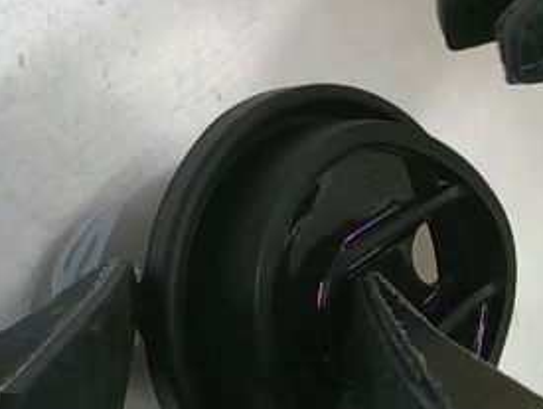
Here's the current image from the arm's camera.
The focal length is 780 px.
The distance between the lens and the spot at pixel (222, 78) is 10.7 inches.
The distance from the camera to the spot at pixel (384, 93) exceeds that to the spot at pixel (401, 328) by 8.6 inches.
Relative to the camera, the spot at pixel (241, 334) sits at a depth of 5.1 inches.
